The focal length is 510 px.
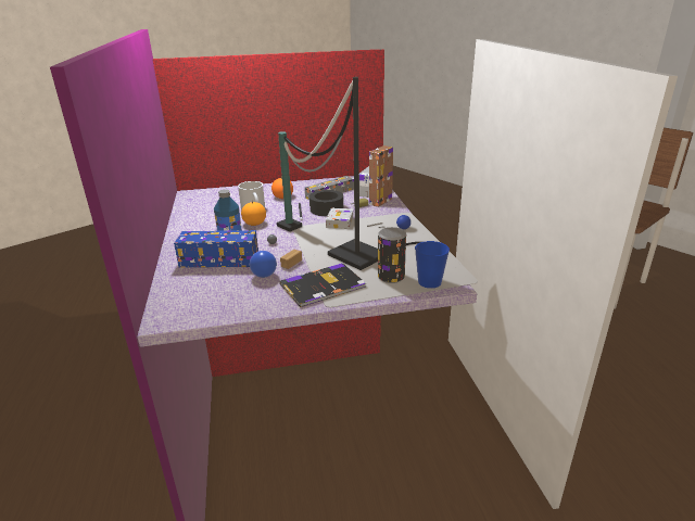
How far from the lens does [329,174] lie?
1.901 m

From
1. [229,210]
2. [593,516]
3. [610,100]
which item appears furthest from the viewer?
[593,516]

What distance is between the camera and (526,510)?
1.630 metres

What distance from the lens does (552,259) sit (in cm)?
148.1

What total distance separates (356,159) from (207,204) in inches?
27.20

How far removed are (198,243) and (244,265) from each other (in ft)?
0.420

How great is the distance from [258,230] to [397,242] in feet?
1.678

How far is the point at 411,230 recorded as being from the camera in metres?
1.479

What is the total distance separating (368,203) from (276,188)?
0.314m

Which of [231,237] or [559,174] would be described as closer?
[231,237]

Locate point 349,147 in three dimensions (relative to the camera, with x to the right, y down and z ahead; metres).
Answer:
(0.006, -0.419, 1.867)

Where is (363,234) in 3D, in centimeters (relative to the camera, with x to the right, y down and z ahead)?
(4.5, -7.4, 145.9)

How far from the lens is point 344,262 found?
4.284 ft

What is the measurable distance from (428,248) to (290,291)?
13.54 inches

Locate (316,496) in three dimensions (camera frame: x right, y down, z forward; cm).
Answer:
(-10.3, 79.0, 168.9)

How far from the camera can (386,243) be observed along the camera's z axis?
116.6 centimetres

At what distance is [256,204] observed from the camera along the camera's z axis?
1.507 metres

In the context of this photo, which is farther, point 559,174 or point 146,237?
point 559,174

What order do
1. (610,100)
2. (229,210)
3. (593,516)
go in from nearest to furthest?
1. (610,100)
2. (229,210)
3. (593,516)

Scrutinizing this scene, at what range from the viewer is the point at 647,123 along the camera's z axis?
1071 millimetres

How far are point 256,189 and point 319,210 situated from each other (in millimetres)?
206

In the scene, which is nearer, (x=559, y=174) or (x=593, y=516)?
(x=559, y=174)

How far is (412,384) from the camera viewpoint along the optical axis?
7.077 ft
